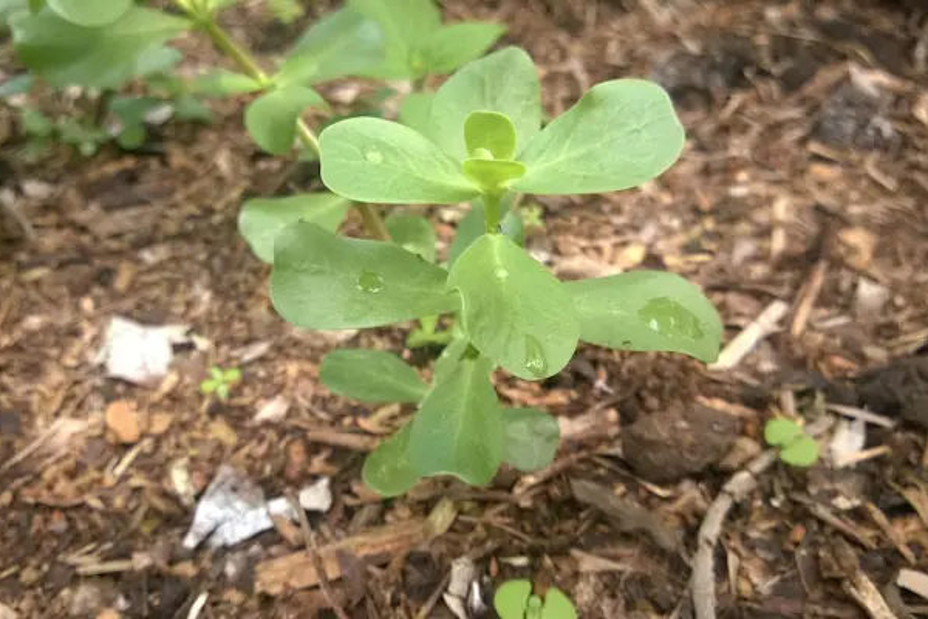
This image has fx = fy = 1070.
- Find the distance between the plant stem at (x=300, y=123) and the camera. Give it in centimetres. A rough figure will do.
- 19 centimetres
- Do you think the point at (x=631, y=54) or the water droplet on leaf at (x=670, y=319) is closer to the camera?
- the water droplet on leaf at (x=670, y=319)
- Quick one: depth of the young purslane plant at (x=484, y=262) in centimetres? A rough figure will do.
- 14 centimetres
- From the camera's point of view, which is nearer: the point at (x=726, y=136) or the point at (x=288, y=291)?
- the point at (x=288, y=291)
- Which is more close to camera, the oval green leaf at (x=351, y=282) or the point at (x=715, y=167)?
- the oval green leaf at (x=351, y=282)
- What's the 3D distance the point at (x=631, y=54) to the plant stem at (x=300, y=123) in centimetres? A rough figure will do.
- 10 centimetres
